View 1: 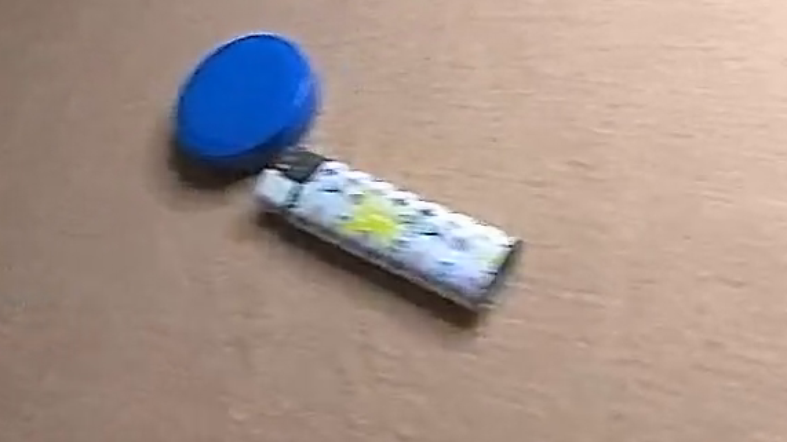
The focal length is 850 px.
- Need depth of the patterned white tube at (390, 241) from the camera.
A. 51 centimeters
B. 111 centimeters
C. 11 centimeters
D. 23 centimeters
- D
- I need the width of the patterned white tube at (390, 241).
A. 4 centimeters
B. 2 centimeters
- B
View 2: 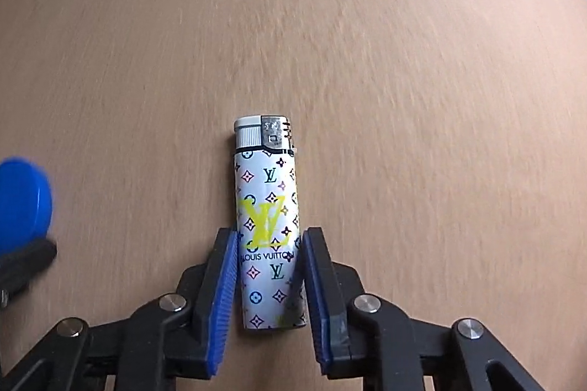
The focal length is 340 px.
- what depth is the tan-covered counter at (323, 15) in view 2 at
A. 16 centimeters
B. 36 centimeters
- A
